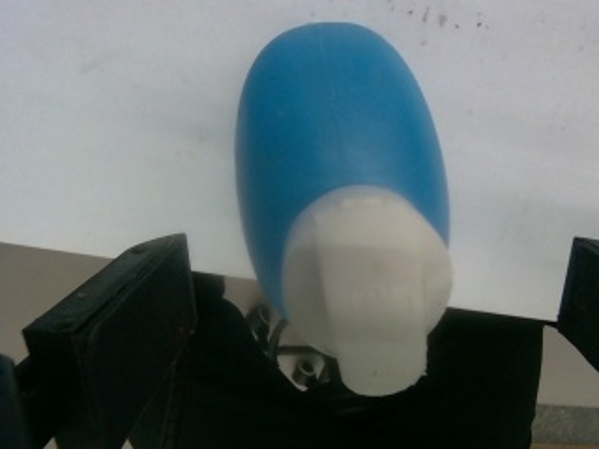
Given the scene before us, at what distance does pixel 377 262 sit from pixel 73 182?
23.4 cm

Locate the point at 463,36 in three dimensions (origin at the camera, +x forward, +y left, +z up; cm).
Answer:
(21.8, -9.1, 10.5)

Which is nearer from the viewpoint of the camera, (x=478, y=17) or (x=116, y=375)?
(x=116, y=375)

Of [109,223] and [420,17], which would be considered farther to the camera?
[109,223]

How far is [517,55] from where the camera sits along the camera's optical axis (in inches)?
8.72

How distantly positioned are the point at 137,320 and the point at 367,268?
0.04 meters

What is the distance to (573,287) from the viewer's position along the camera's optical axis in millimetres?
86

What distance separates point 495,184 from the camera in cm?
25.1

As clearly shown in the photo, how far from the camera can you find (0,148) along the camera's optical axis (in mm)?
240

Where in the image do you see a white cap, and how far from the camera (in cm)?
(369,289), 6.4 cm

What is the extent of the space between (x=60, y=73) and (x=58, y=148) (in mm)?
41

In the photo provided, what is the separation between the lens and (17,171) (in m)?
0.24

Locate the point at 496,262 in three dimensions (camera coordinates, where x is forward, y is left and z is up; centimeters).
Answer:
(27.3, -13.9, -2.7)

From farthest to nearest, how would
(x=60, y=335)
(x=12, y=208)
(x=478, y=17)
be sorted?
1. (x=12, y=208)
2. (x=478, y=17)
3. (x=60, y=335)

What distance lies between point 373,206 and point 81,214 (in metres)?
0.23

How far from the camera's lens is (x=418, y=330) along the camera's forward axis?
6.5 centimetres

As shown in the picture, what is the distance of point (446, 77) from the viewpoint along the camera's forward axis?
0.23 meters

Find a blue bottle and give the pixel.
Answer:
[341, 141]

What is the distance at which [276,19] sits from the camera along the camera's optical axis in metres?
0.21
